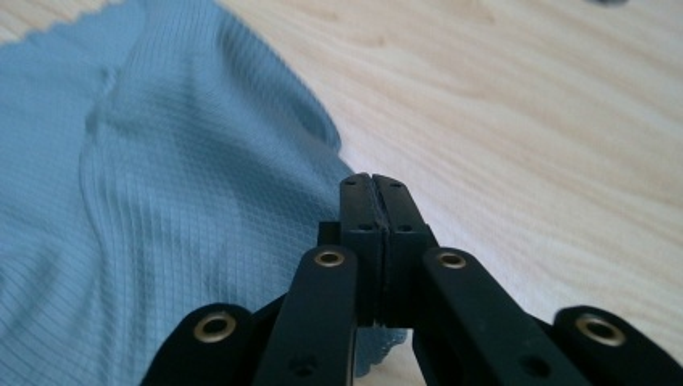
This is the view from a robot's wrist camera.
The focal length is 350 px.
What's the z-distance of the surface at 440,240 from the camera? Roughly is fine.
Answer:
15 cm
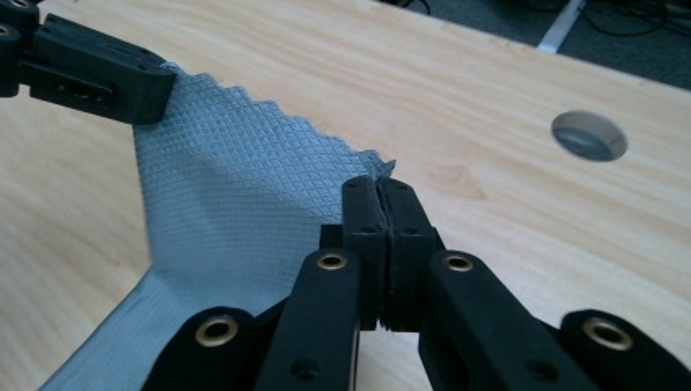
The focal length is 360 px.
What's the z-distance of the surface at 445,342 from the camera? Roughly is fine.
Answer:
7 cm
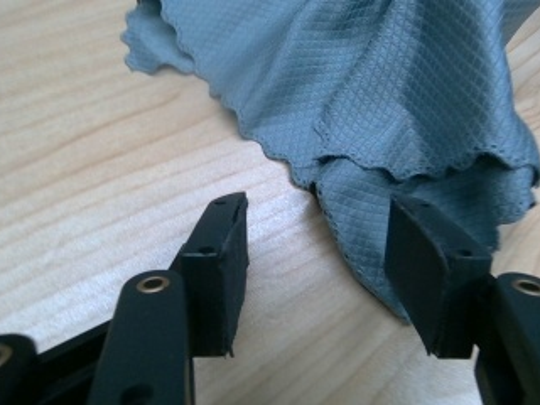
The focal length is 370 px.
What's the z-distance of the surface at 523,149 from the camera? Roughly is fine.
Answer:
10 cm
